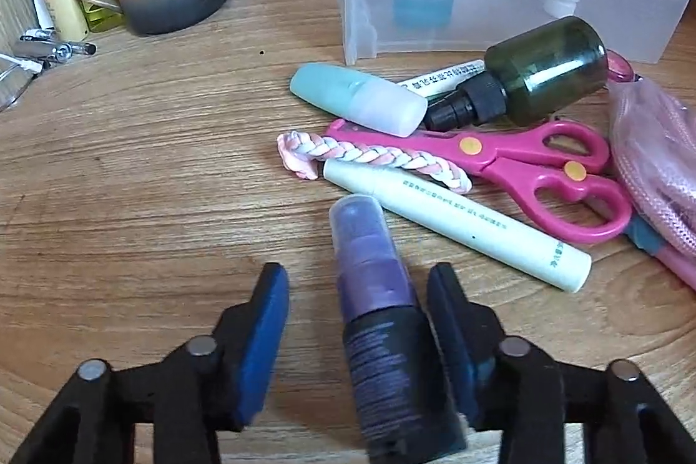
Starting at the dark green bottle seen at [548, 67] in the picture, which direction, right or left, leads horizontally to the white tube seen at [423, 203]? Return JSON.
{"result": "left"}

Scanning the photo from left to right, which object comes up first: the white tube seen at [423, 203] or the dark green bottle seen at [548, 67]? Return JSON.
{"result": "the white tube"}

